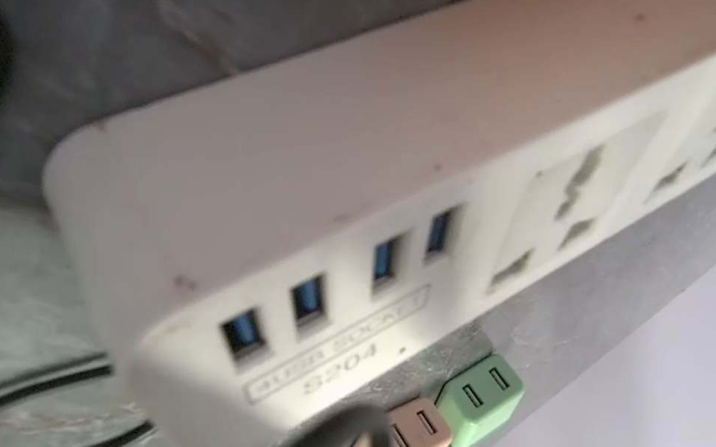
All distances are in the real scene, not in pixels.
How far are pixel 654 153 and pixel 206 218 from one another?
0.085 meters

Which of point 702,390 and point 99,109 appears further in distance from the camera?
point 702,390

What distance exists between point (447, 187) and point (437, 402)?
0.711 ft

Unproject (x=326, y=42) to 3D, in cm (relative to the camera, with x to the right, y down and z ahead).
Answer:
(-0.5, -2.5, 7.9)

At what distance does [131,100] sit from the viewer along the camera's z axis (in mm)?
69

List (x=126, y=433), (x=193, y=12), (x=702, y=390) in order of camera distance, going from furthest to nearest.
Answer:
(x=702, y=390) → (x=126, y=433) → (x=193, y=12)

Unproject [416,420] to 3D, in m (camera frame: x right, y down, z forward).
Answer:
(0.028, 0.088, 0.227)

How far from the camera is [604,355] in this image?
0.538 m

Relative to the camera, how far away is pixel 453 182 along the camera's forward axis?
0.065 meters

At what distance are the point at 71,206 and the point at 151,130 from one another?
0.043 ft

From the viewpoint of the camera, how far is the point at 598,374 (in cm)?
59.3

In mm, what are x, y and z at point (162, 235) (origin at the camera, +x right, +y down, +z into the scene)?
(-22, 2, 58)

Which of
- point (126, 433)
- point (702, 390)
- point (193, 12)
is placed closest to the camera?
point (193, 12)

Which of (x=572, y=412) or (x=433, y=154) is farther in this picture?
(x=572, y=412)

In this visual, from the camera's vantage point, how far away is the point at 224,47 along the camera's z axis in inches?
2.81

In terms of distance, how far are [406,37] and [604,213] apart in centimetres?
5.7

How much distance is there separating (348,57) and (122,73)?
0.100 feet

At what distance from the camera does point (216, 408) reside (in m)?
0.070

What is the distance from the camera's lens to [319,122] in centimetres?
6.9

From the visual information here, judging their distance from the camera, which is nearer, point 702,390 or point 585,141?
point 585,141

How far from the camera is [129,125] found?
0.221ft

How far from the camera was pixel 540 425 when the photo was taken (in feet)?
1.972

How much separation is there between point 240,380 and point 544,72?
6.2 centimetres
